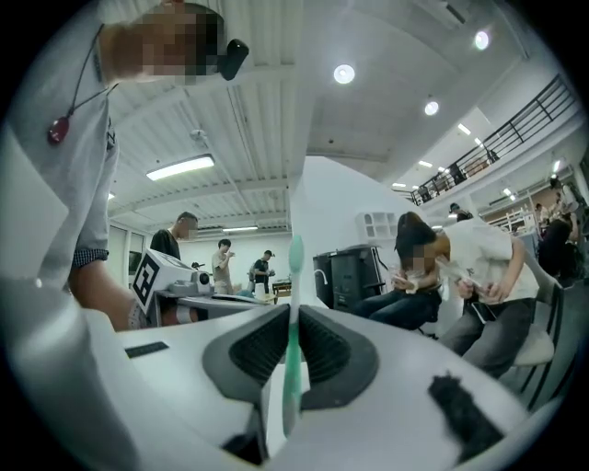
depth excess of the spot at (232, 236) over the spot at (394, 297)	12 ft
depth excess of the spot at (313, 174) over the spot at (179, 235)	7 ft
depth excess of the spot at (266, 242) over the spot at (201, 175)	8 ft
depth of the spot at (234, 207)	12 ft
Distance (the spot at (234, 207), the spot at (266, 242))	5 ft
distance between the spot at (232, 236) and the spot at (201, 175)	9 ft
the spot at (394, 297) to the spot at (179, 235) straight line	6 ft
